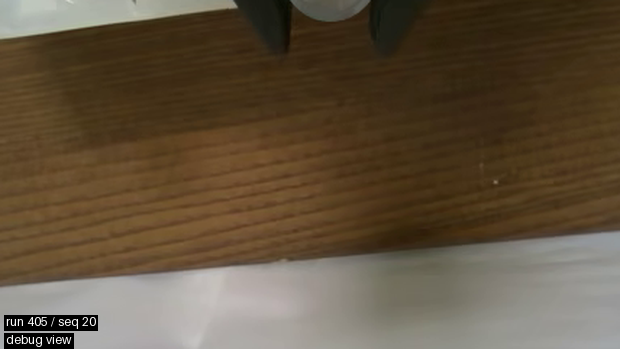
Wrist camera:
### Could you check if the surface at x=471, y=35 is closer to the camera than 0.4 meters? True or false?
true

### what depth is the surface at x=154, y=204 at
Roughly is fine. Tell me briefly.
Looks like 0.25 meters.

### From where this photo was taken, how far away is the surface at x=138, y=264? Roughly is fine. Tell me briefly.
Close to 0.27 meters.

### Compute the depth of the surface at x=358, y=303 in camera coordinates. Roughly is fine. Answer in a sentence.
It's roughly 0.23 meters from the lens.

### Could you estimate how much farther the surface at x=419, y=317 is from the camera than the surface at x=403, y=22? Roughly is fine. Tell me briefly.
0.13 meters, approximately.

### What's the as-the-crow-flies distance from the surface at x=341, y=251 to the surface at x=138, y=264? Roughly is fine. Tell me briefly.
Somewhere around 0.12 meters.

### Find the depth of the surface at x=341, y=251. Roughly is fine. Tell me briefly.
Depth: 0.26 meters.

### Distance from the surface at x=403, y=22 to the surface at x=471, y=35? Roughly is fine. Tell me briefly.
0.14 meters

